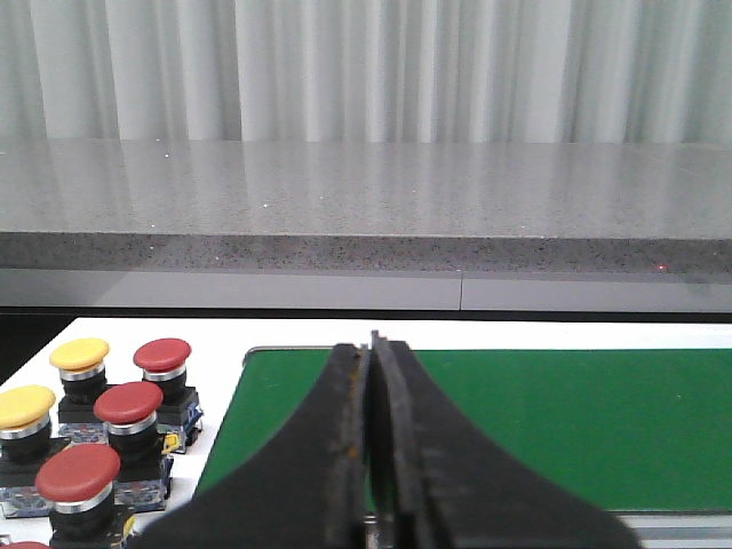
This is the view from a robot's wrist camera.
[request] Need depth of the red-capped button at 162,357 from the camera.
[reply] About 38.3 cm.
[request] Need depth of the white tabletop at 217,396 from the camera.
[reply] About 47.1 cm.
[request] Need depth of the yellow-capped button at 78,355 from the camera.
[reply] About 38.7 cm.
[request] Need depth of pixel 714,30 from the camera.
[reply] About 105.4 cm.
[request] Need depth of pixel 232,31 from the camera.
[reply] About 110.2 cm.
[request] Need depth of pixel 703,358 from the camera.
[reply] About 39.3 cm.
